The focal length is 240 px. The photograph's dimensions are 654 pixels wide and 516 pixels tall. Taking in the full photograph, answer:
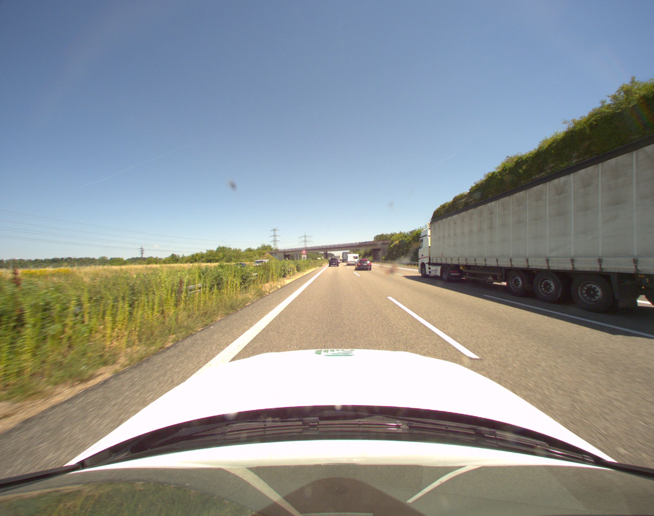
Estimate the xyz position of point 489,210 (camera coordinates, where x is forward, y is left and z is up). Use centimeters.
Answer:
(1063, -686, 199)

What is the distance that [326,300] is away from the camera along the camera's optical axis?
8.88 metres

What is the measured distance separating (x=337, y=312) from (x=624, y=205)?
23.9 feet

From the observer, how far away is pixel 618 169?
580 cm

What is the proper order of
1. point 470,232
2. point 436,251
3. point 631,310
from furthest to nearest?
point 436,251 > point 470,232 > point 631,310

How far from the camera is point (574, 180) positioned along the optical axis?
22.6ft

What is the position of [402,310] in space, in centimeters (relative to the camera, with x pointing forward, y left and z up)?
(700, -202, -153)

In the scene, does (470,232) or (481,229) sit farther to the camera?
(470,232)

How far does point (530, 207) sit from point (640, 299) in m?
3.87

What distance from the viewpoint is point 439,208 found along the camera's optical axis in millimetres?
53274

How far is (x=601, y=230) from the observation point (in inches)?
243

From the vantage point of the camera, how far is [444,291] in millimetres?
10597

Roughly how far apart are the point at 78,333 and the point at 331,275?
1909 cm

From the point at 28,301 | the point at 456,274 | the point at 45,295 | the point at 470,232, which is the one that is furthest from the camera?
the point at 456,274

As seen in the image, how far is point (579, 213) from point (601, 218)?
2.04ft

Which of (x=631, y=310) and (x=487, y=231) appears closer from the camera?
(x=631, y=310)

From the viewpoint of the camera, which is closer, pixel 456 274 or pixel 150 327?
pixel 150 327

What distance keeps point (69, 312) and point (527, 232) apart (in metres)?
12.1

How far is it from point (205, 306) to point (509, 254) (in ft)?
35.3

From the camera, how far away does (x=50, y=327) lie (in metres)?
3.51

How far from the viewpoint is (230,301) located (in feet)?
24.2

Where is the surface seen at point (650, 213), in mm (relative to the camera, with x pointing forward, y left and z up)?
(5208, -6796, 901)

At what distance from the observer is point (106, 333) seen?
4.12 m
